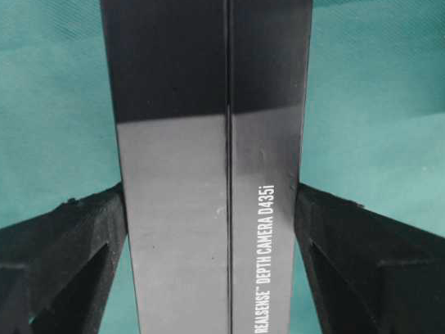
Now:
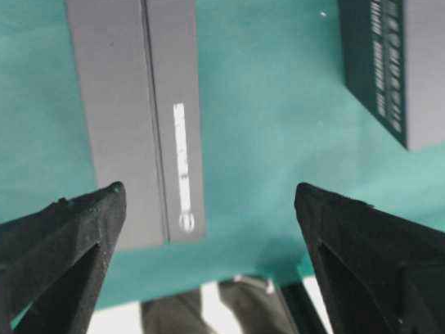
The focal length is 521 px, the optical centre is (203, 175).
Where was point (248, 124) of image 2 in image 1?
[338, 164]
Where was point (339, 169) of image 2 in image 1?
[437, 223]
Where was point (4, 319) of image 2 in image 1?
on the gripper
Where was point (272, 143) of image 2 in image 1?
[364, 189]
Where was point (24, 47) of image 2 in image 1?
[80, 57]
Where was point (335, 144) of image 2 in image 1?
[438, 194]
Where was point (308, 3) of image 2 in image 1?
[431, 23]
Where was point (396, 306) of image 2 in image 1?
on the gripper
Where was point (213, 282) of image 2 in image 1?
out of view
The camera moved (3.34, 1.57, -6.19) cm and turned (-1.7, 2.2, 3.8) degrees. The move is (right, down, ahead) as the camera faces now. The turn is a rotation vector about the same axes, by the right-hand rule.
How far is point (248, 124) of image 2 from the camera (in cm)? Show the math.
Match in image 1: (338, 164)
Lens distortion: small
Corrected for the turn = (338, 164) rotated by (1.7, -2.2, -3.8) degrees = (316, 141)
Shift in x = 316 - 248 = 68 px
Pixels from centre = 316 - 203 = 113 px
Depth = (focal length × move right - pixels from centre × move ahead) / shift = (521 × 3.34 - 113 × (-6.19)) / 68 = (1740.14 - (-699.47)) / 68 = 2439.61 / 68 = 35.9 cm
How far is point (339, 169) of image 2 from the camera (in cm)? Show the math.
Match in image 1: (437, 223)
Lens distortion: small
Corrected for the turn = (437, 223) rotated by (1.7, -2.2, -3.8) degrees = (415, 192)
Shift in x = 415 - 339 = 76 px
Pixels from centre = 415 - 203 = 212 px
Depth = (focal length × move right - pixels from centre × move ahead) / shift = (521 × 3.34 - 212 × (-6.19)) / 76 = (1740.14 - (-1312.28)) / 76 = 3052.42 / 76 = 40.2 cm
